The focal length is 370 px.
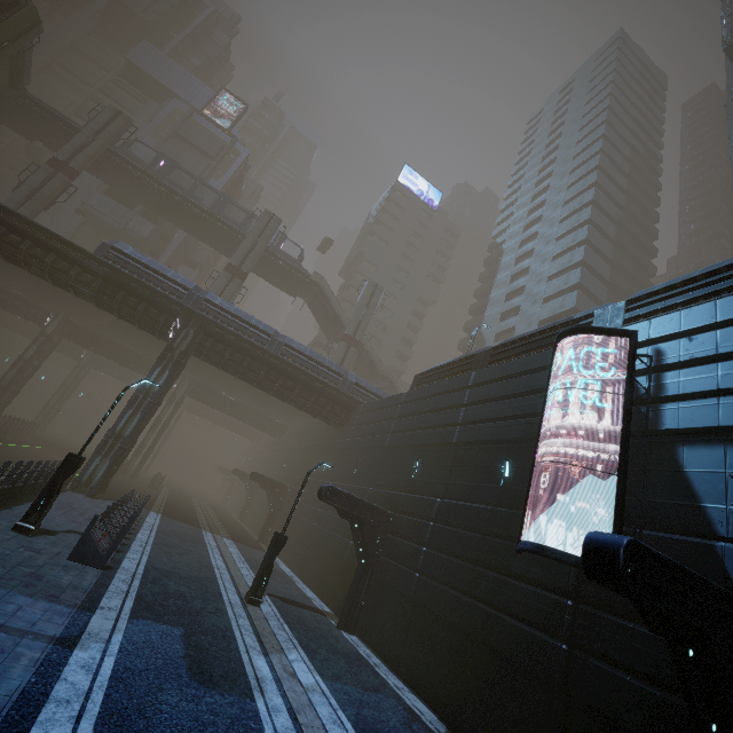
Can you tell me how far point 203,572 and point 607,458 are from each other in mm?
15342

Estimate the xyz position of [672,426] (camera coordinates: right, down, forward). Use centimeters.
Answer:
(730, 143, 873)

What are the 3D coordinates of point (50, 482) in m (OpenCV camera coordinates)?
(-9.93, 3.66, 11.53)

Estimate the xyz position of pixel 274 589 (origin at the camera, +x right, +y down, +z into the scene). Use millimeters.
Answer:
(-4288, 10361, 17047)

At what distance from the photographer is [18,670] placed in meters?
5.58

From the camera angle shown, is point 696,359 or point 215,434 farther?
point 215,434

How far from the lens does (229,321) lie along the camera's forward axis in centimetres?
2481

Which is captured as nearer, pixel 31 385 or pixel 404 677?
pixel 404 677

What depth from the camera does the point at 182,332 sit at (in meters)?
24.2

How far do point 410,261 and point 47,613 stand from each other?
6727 cm

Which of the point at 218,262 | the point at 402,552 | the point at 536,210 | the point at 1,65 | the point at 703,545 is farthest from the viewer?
the point at 218,262

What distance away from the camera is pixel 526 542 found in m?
9.06

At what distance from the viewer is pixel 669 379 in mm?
9344

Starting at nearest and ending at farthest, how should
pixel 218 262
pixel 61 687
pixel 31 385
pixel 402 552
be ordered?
pixel 61 687
pixel 402 552
pixel 218 262
pixel 31 385

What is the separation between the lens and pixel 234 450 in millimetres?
78188

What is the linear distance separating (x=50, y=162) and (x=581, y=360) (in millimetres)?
43544

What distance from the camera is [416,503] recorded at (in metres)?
15.8

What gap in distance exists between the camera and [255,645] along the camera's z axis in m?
10.1

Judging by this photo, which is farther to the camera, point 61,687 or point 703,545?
point 703,545

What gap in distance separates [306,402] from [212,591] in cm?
1488

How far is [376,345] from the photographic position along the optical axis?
60.9 metres

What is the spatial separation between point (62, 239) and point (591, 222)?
46.3 metres

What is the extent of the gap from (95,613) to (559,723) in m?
10.5
